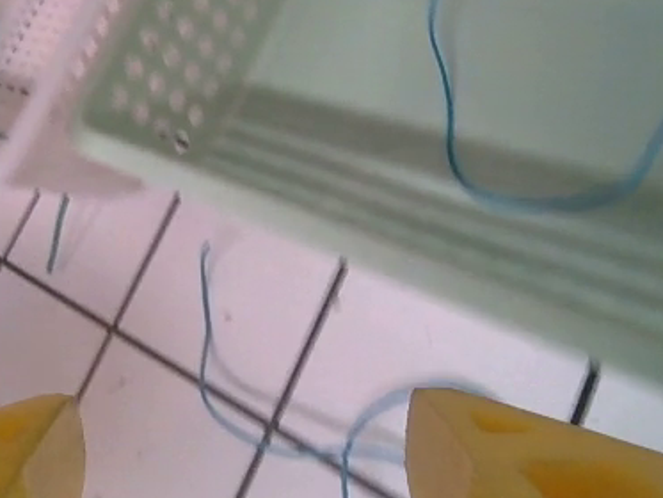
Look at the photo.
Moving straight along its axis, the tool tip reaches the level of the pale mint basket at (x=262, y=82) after 27 centimeters.
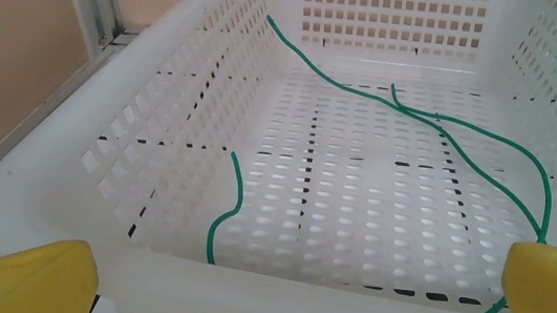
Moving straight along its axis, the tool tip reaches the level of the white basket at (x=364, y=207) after 13 centimeters.
